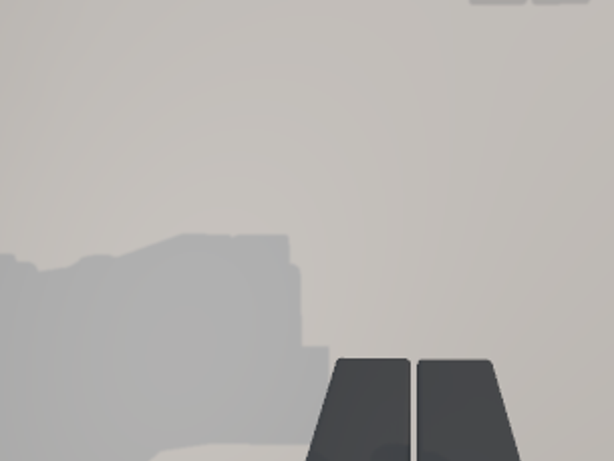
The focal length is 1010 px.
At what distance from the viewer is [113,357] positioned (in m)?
0.19

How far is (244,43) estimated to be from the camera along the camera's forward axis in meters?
0.16

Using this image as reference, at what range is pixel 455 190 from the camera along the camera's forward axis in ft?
0.55

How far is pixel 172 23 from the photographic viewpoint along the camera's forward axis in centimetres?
15.6

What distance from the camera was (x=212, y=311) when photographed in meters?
0.18

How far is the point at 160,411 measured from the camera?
19.6 cm

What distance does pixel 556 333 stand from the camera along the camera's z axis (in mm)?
179
